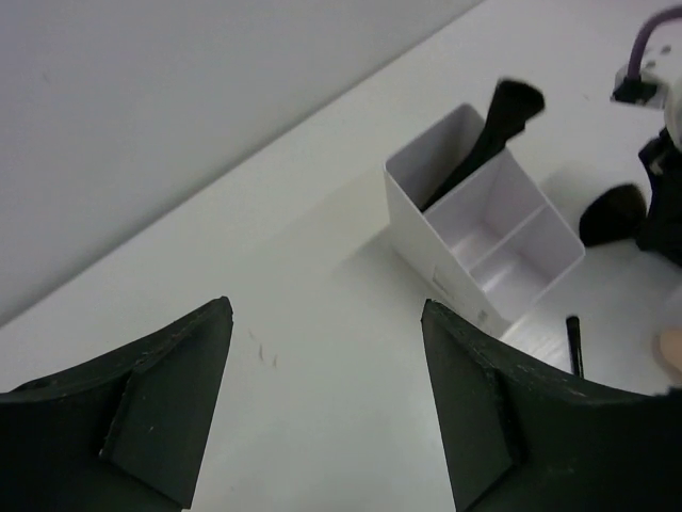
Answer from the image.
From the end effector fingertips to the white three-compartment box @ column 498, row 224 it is 12in.
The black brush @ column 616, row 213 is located 15in from the end effector's fingertips.
